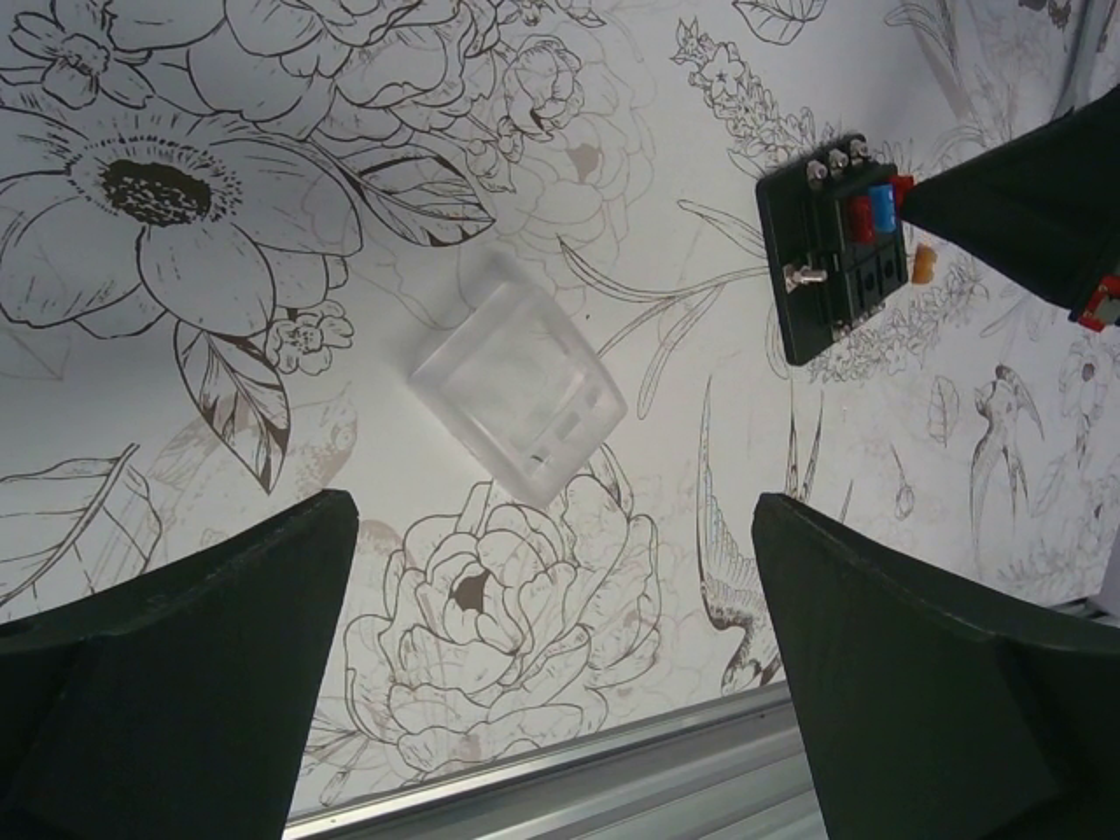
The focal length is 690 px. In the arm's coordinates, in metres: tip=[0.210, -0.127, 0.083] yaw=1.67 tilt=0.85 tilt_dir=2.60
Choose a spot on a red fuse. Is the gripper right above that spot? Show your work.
Red fuse: pixel (861, 219)
Going straight down, the gripper lands at: (399, 432)
Offset right in the picture: about 0.199 m
Offset up in the picture: about 0.069 m
Picture right, in the arm's axes = (cos(yaw), sin(yaw)) = (cos(1.67), sin(1.67)) = (-0.099, 0.995)
Picture up, in the arm's axes = (-sin(yaw), cos(yaw)) = (-0.995, -0.099)
Move = offset right * picture right + offset up * picture up = 0.199 * (-0.099, 0.995) + 0.069 * (-0.995, -0.099) = (-0.088, 0.191) m
New position = tip + move = (0.210, -0.127) + (-0.088, 0.191) = (0.122, 0.064) m
Length of the move = sqrt((-0.088)^2 + 0.191^2) = 0.210 m
Lined up (within 0.02 m)? 0.210 >= 0.02, so no
